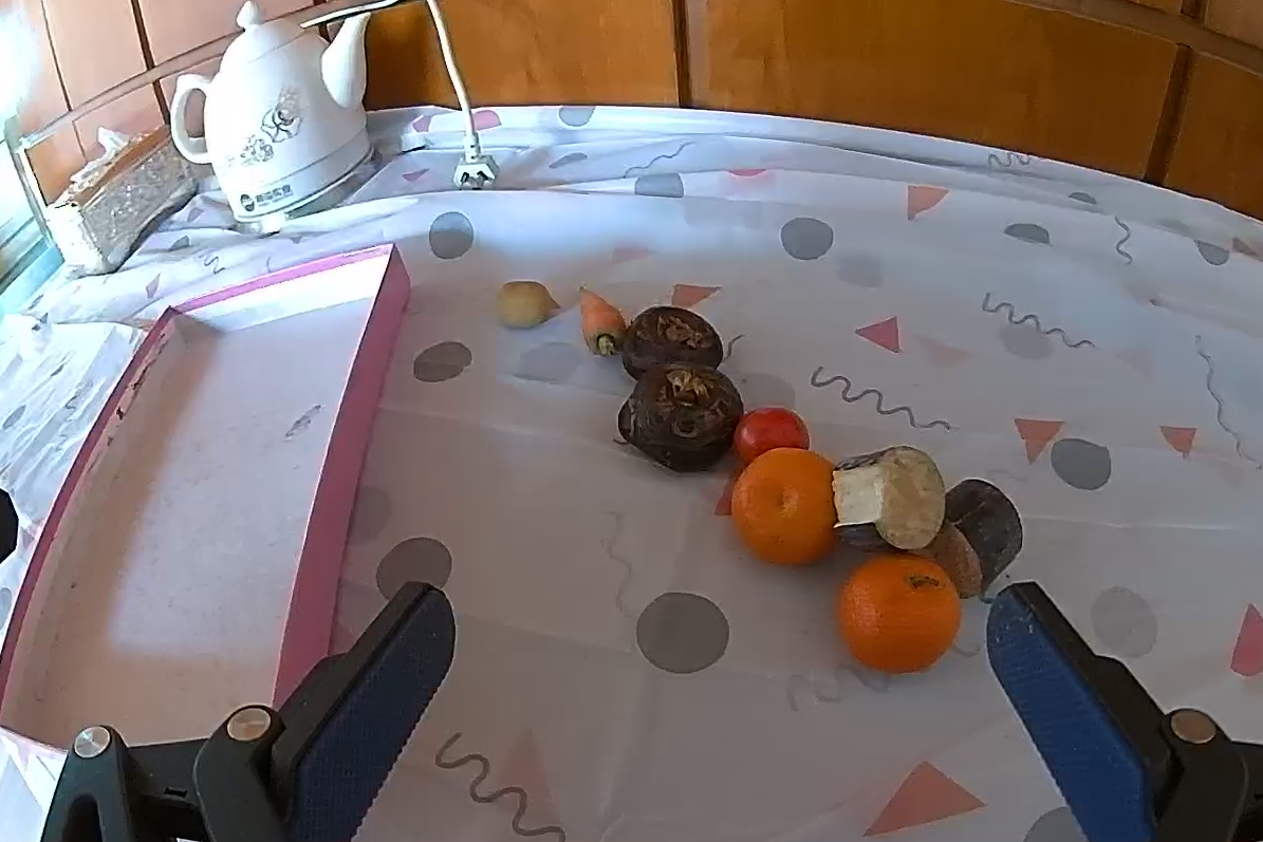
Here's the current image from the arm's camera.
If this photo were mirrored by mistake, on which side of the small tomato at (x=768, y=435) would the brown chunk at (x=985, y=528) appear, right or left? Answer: left
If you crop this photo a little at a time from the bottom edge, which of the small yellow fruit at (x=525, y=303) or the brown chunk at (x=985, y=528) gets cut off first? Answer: the brown chunk
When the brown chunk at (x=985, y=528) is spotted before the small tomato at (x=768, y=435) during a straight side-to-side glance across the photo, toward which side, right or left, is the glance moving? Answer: left
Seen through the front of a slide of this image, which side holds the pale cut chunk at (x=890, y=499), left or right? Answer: right
